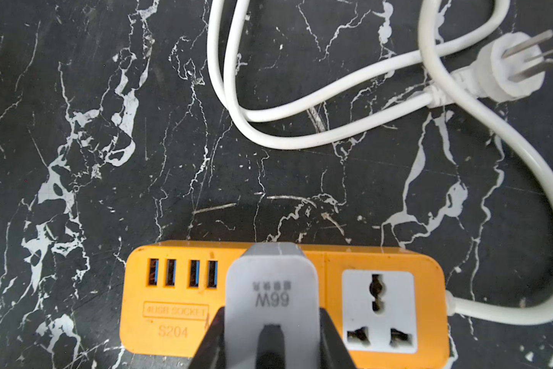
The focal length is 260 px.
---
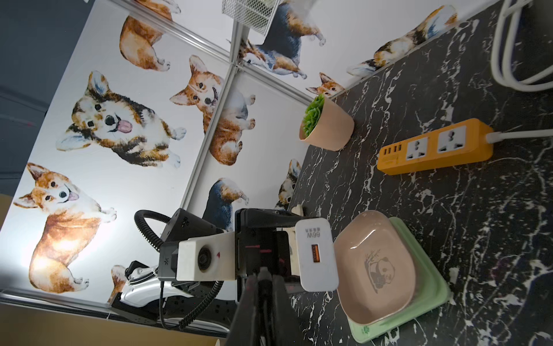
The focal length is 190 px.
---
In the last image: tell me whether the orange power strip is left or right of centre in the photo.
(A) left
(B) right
(B) right
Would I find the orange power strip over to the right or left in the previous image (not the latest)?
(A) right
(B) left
(B) left
